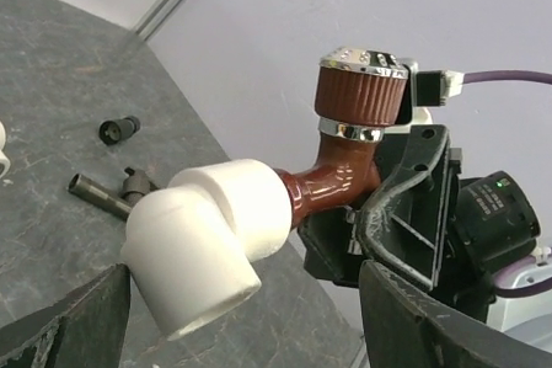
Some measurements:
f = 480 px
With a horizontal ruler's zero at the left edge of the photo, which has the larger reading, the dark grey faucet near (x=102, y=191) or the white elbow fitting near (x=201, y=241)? The white elbow fitting
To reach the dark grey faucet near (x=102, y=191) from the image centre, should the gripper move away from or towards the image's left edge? Towards
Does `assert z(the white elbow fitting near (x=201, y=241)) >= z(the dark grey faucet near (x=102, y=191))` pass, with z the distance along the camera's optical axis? No
